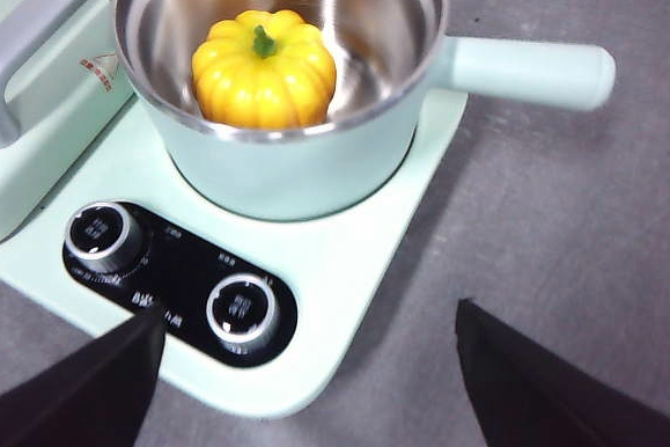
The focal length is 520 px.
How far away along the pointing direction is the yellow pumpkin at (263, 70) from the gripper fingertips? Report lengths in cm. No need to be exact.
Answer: Roughly 17 centimetres
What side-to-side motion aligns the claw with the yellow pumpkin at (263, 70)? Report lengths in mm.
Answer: Left by 24 millimetres
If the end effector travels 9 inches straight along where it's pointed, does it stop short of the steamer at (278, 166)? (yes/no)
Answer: No
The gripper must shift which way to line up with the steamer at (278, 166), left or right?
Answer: Left
